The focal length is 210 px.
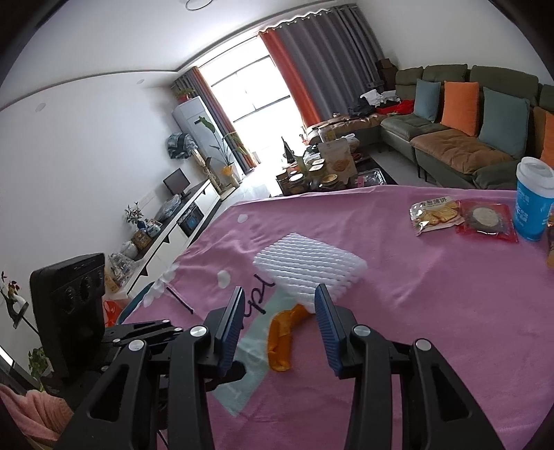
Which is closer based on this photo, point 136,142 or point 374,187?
point 374,187

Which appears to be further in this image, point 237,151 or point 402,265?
point 237,151

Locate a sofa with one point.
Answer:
(450, 138)

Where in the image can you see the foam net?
[308, 267]

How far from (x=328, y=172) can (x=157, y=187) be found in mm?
2203

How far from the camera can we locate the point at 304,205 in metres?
0.334

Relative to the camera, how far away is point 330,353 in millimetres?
78

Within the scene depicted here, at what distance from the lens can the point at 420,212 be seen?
206 millimetres

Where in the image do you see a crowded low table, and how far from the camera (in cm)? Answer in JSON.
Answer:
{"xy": [322, 173], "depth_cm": 92.9}

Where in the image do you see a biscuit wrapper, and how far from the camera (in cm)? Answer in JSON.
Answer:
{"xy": [434, 215], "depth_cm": 19.0}

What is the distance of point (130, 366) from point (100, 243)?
209.6 centimetres

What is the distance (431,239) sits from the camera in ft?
0.592

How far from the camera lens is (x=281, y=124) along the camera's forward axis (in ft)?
10.878

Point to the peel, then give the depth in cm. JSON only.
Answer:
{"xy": [280, 343], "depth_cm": 16.7}

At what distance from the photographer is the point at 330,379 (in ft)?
0.430

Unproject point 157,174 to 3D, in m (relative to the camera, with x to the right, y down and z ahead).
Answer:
(-1.550, -0.844, 2.301)

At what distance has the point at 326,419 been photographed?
10.6 centimetres

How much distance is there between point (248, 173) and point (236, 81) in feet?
5.586

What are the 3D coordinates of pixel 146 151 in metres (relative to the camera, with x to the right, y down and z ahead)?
(-1.703, -1.146, 2.177)

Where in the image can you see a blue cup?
(533, 204)

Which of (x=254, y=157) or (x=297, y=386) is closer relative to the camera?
(x=297, y=386)

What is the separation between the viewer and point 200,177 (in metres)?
3.085

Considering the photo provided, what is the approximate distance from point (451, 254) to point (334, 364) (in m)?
0.170
